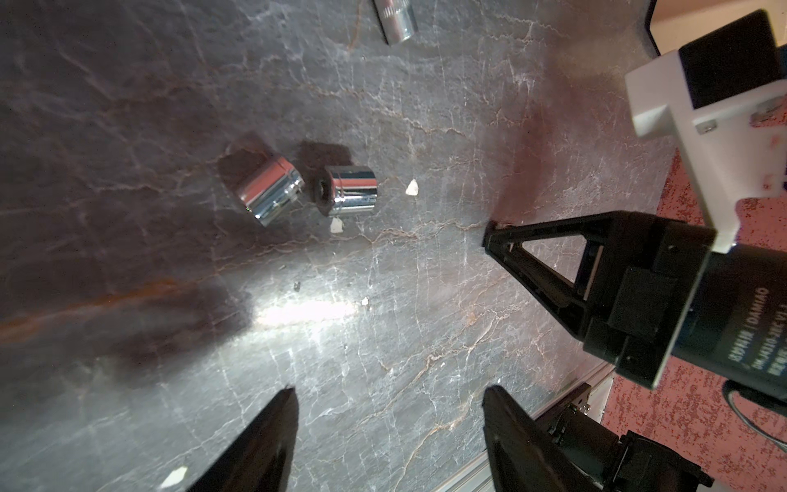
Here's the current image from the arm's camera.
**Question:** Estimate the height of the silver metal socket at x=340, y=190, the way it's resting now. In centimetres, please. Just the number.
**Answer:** 1.9

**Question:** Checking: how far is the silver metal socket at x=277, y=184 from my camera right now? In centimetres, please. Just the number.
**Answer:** 9.7

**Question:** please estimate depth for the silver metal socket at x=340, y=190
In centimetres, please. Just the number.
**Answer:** 10.7

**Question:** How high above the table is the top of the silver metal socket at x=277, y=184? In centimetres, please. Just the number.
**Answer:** 1.6

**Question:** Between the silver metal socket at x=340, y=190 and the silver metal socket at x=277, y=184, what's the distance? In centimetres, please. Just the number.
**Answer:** 2.3

